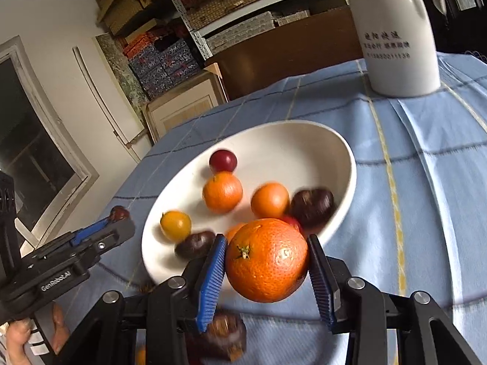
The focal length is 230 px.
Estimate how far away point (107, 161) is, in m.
1.181
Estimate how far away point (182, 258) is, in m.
0.197
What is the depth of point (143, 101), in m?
1.428
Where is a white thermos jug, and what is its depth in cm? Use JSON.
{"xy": [390, 16], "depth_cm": 23.3}
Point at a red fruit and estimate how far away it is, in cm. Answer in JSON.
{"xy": [223, 159], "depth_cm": 30.2}
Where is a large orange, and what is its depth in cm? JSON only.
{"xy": [266, 258], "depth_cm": 10.0}
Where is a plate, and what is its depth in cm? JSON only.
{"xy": [297, 154], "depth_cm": 28.9}
